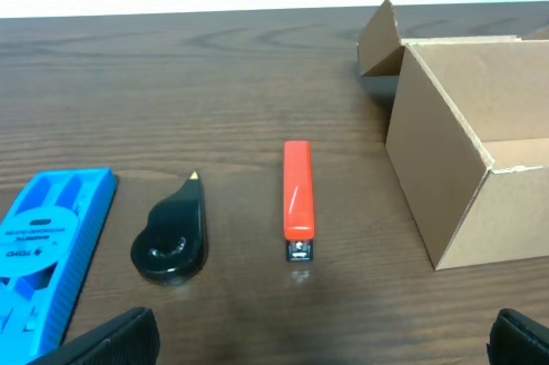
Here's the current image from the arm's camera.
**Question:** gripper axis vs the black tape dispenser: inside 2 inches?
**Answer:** no

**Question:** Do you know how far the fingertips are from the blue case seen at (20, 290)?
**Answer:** 8.3 inches

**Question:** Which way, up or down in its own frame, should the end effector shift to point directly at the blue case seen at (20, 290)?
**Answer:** down

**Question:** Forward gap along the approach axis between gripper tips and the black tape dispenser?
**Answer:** 4.9 inches

